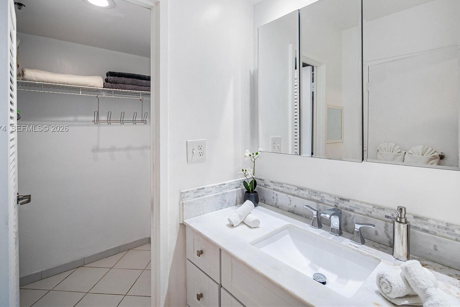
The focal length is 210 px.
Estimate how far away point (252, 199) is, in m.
1.369
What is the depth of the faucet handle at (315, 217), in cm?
112.9
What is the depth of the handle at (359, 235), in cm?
94.8
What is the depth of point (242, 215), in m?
1.132
